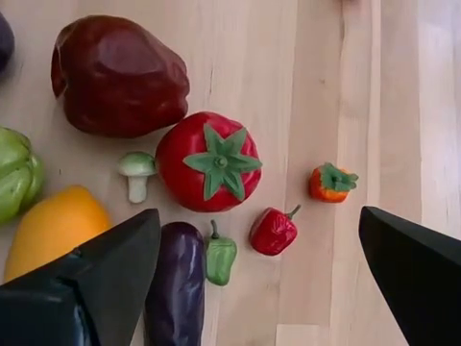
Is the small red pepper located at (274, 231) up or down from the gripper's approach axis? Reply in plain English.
In the gripper frame, pointing straight at the small red pepper located at (274, 231) requires the gripper to move down.
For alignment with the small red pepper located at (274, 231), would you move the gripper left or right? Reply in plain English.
With the gripper as reference, the small red pepper located at (274, 231) sits to the right.
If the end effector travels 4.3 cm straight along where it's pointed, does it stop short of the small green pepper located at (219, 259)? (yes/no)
yes
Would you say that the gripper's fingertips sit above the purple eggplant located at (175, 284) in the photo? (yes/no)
Yes.
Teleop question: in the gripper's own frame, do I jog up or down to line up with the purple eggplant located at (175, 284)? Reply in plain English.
In the gripper's own frame, the vertical direction toward the purple eggplant located at (175, 284) is down.
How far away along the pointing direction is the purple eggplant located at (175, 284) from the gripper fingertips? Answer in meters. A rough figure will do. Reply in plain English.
Only counting the approach direction, the purple eggplant located at (175, 284) is forward of the fingertip plane by 0.06 m.
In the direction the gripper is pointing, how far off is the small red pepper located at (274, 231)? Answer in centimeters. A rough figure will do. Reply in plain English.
Along where the gripper points, the separation between its tips and the small red pepper located at (274, 231) is 11 cm.
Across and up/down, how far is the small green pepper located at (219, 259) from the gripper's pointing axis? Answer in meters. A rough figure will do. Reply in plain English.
Aligning the claw with the small green pepper located at (219, 259) in the gripper frame takes 0.01 m left and 0.08 m down.
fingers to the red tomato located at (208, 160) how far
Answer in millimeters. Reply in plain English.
Right now, the red tomato located at (208, 160) is 84 mm from the gripper tips.
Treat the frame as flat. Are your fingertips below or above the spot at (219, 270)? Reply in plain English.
In the frame, the fingertips are above the spot at (219, 270).
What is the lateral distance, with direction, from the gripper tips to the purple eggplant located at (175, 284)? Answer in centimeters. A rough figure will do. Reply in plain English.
The lateral offset of the purple eggplant located at (175, 284) from the gripper fingertips is 4 cm left.
